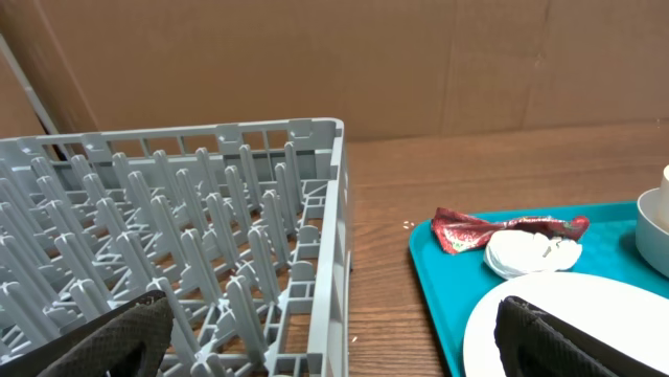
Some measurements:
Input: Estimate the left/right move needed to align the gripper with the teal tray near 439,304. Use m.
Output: About 0.090 m right.
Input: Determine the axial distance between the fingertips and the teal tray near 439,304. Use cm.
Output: About 14.8 cm.
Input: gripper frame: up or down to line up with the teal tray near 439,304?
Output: Move the gripper down.
